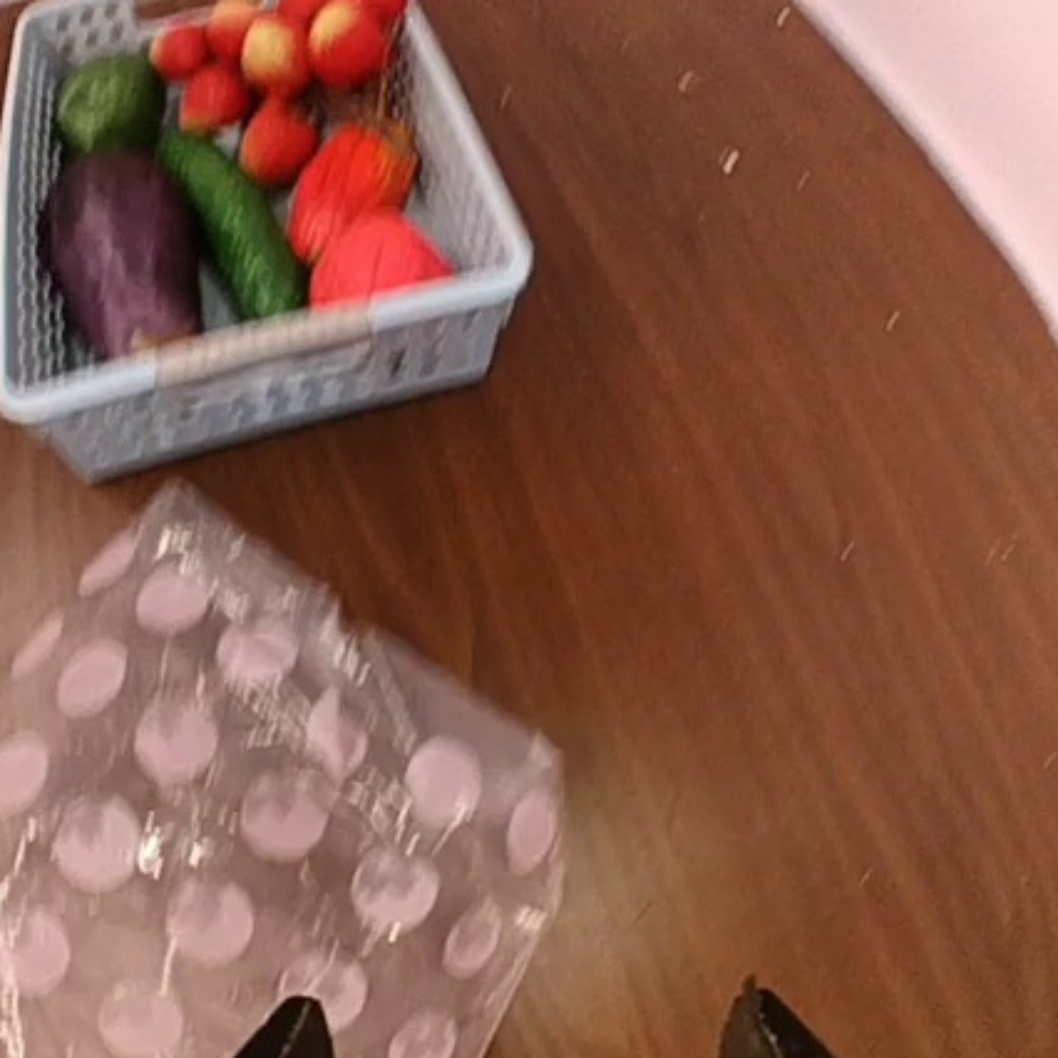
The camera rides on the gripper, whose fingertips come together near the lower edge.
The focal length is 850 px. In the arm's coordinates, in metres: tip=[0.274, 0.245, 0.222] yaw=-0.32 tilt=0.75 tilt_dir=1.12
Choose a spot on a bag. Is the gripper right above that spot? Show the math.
Bag: at (204, 843)
Going straight down, the gripper lands at: (463, 935)
Error right in the picture ~ -0.077 m
Error up in the picture ~ 0.027 m
Picture right, in the arm's axes = (cos(yaw), sin(yaw)) = (cos(-0.32), sin(-0.32)) = (0.949, -0.315)
Picture up, in the arm's axes = (-sin(yaw), cos(yaw)) = (0.315, 0.949)
Move = error right * picture right + error up * picture up = -0.077 * (0.949, -0.315) + 0.027 * (0.315, 0.949) = (-0.065, 0.050) m
New position = tip + move = (0.274, 0.245) + (-0.065, 0.050) = (0.209, 0.295) m
Length of the move = sqrt((-0.065)**2 + 0.050**2) = 0.082 m
Lined up (within 0.02 m)? 0.082 >= 0.02, so no
